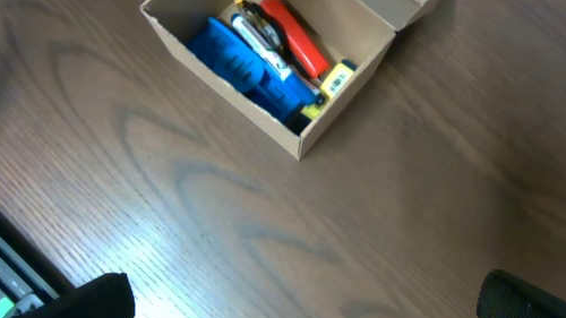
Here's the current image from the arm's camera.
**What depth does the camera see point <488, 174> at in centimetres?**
Around 40.2 cm.

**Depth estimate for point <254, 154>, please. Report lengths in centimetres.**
Around 41.0 cm.

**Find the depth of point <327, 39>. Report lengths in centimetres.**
The depth is 42.6 cm.

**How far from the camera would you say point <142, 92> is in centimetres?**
It's about 42.6 cm away.

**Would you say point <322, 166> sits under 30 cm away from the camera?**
No

